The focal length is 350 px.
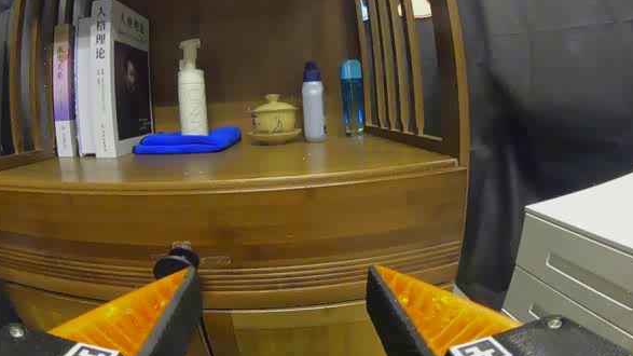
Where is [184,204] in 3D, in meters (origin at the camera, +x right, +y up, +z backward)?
(-0.112, -0.029, -0.290)

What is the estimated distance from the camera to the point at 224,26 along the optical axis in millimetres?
578

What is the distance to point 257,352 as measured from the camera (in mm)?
347

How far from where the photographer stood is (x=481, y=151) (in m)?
1.126

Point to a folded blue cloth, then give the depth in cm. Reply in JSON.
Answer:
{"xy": [189, 140], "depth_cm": 48.3}

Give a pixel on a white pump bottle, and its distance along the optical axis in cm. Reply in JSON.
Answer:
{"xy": [192, 91], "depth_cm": 51.1}

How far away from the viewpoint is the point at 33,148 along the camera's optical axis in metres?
0.401

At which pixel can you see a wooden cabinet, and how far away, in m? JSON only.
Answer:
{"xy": [225, 229], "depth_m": 0.299}

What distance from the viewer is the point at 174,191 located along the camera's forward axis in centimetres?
29.1

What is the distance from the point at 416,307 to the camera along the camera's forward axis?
118mm

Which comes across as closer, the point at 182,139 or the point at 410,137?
the point at 410,137

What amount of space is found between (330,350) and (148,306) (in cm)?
30.3

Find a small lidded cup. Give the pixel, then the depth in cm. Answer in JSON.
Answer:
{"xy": [274, 118], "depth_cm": 51.4}

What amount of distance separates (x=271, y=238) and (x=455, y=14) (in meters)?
0.288

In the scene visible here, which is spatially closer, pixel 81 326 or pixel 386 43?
pixel 81 326

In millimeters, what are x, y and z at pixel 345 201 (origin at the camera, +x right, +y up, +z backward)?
(25, -23, -304)

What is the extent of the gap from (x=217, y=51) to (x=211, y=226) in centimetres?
43.8

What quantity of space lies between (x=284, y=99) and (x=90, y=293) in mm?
487

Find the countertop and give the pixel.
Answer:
[269, 162]

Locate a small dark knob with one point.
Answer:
[175, 258]

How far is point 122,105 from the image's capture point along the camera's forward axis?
46.4 centimetres

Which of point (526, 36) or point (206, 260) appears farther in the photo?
point (526, 36)

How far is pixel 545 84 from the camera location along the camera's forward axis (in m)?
0.866
